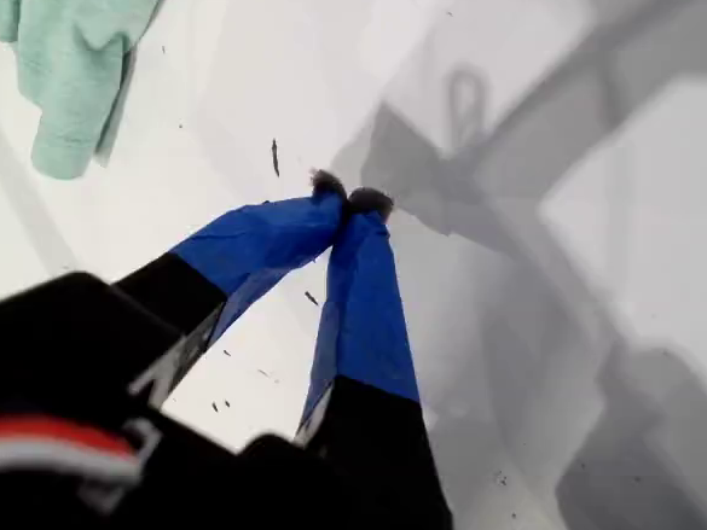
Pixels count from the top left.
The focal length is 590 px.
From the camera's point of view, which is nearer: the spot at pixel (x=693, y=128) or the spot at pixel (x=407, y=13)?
The spot at pixel (x=693, y=128).
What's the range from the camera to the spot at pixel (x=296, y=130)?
About 17cm.
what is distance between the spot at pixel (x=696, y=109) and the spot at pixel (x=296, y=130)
About 10cm.
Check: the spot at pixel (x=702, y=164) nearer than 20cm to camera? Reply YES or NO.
YES.
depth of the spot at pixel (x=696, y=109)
About 12cm.
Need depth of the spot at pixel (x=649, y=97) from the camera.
About 12cm.
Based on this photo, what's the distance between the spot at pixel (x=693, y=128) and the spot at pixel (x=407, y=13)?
About 7cm.
